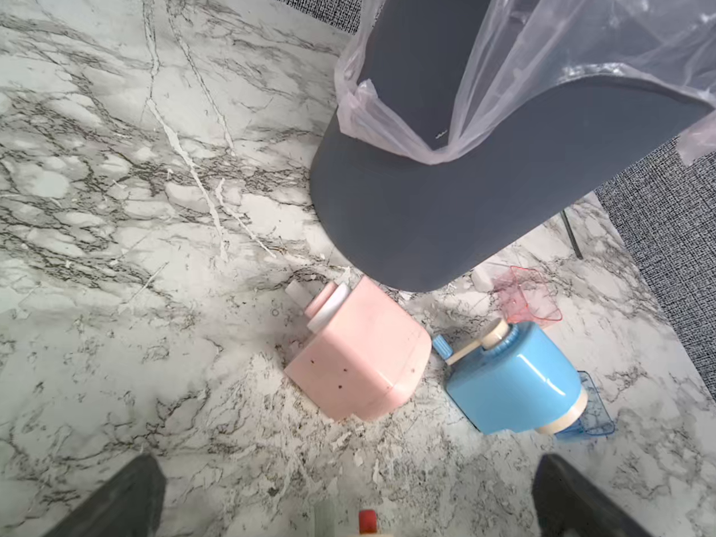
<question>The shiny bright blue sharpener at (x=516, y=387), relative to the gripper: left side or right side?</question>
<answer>right</answer>
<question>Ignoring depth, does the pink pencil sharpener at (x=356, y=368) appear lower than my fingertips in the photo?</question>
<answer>No.</answer>
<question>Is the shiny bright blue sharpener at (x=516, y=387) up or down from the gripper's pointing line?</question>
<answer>down</answer>
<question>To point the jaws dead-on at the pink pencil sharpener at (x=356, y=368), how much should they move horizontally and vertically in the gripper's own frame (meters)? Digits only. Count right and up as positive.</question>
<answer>0.009, -0.059</answer>
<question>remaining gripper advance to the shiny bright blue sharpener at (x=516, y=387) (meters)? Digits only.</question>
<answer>0.143</answer>
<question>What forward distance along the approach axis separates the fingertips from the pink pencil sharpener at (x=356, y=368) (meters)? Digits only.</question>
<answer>0.100</answer>
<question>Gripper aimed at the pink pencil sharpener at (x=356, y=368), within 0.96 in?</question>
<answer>No.</answer>
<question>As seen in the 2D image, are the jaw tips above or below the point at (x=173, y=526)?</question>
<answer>Above.</answer>
